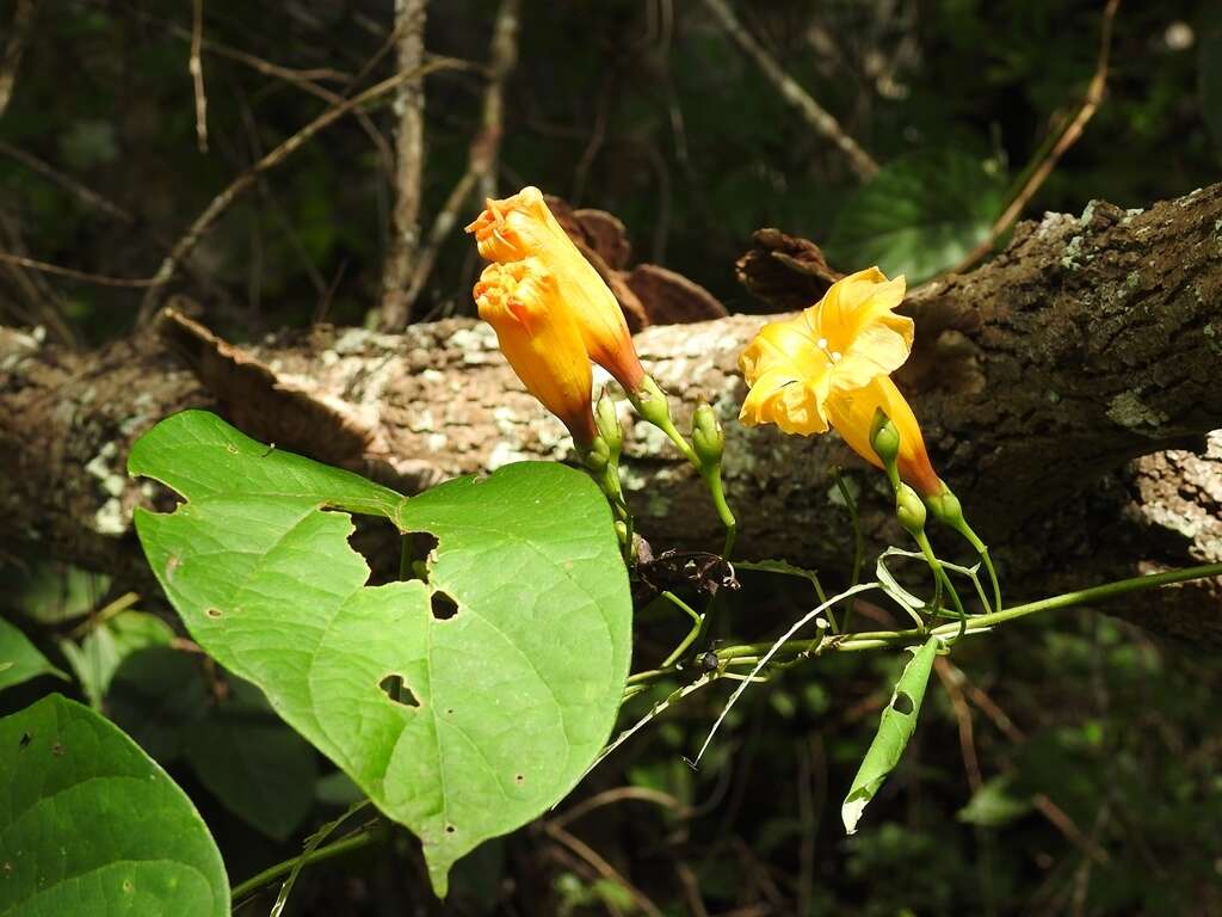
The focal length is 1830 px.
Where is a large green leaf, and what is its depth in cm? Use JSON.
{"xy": [363, 639], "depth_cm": 31.2}
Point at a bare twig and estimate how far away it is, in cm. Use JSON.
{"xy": [263, 167], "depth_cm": 53.6}
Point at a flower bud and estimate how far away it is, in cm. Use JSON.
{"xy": [569, 270], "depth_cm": 36.5}
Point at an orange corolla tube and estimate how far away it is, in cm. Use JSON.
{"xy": [841, 373], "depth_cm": 34.9}
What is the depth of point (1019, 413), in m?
0.38
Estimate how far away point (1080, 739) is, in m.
0.71
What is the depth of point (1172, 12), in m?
0.73
